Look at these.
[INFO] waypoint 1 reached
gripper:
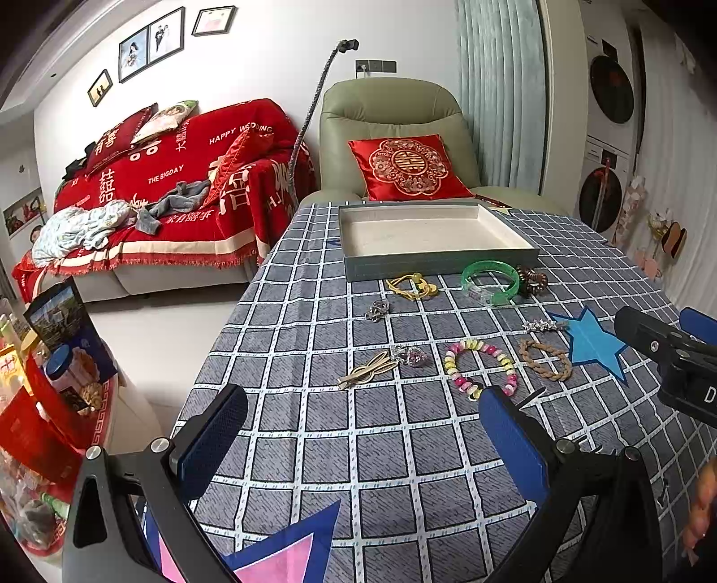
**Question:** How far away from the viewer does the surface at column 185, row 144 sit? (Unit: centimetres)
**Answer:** 121.7 centimeters.

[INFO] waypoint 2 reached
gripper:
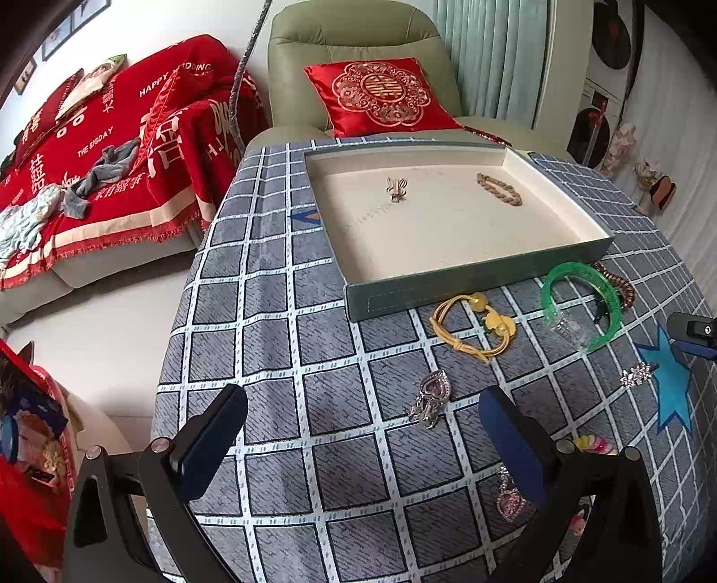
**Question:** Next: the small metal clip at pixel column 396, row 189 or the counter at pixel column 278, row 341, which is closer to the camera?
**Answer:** The counter.

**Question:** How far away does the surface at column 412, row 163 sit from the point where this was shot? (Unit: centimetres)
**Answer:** 30.9 centimeters.

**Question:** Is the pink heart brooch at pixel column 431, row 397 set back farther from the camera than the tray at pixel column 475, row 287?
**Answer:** No.

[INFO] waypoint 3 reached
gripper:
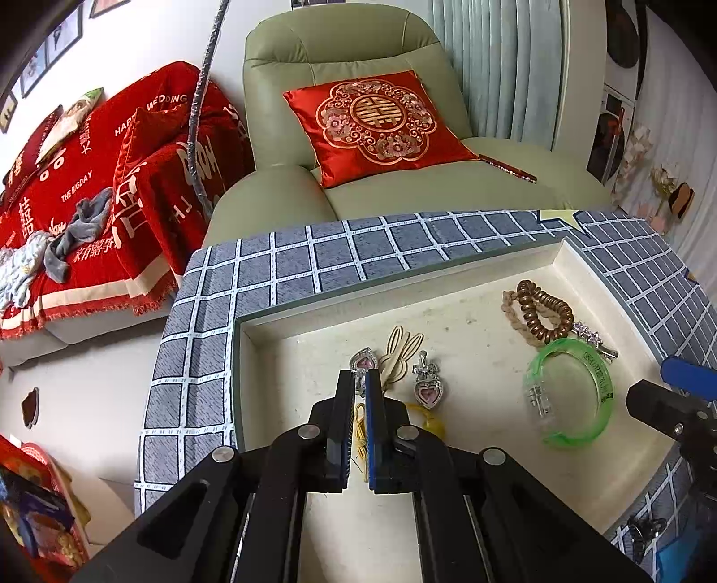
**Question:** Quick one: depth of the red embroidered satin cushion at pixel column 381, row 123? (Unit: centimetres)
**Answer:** 57.6 centimeters.

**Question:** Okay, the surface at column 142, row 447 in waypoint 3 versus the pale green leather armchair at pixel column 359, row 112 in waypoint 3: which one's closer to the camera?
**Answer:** The surface at column 142, row 447 in waypoint 3.

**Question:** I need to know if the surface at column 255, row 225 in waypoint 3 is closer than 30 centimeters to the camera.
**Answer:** No.

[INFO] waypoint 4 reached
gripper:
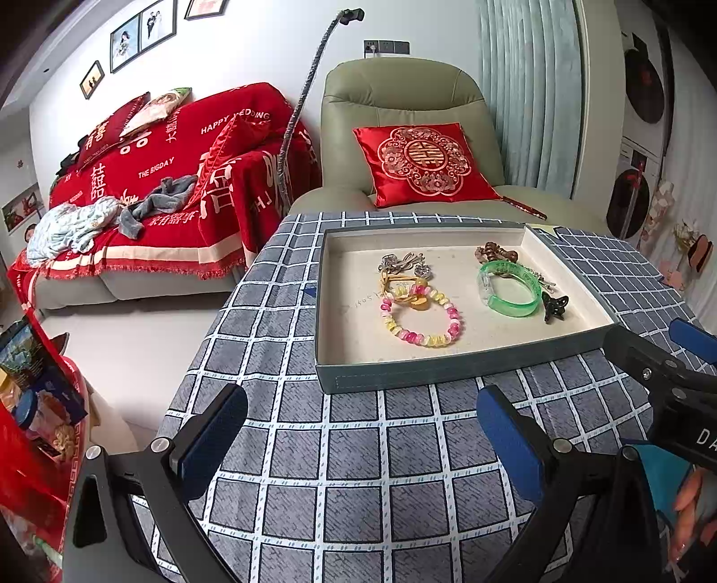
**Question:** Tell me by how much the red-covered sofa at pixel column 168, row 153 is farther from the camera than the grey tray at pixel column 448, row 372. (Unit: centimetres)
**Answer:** 90.6 centimeters.

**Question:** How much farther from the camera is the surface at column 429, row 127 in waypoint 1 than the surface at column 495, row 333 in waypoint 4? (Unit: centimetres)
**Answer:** 87.8 centimeters.

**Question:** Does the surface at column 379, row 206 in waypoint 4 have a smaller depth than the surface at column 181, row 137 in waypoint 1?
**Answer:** Yes.

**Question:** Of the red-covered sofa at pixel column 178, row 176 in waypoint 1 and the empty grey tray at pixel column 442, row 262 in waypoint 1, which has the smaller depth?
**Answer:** The empty grey tray.

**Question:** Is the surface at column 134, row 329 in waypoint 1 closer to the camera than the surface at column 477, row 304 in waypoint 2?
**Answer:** No.

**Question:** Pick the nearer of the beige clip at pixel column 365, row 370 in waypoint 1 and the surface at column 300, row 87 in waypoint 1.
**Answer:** The beige clip at pixel column 365, row 370 in waypoint 1.

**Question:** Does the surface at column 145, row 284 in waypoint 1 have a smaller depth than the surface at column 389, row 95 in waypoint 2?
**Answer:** No.

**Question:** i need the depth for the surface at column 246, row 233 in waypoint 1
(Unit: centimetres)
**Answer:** 93.7 centimeters.

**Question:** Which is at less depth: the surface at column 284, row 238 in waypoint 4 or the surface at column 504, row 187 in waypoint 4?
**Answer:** The surface at column 284, row 238 in waypoint 4.

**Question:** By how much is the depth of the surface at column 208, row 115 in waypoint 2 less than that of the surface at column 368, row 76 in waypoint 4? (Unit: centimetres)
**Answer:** 28.5 centimeters.

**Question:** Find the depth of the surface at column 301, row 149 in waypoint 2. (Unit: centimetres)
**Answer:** 36.2 centimeters.

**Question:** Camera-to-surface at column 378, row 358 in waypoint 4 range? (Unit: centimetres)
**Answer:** 22.0 centimeters.

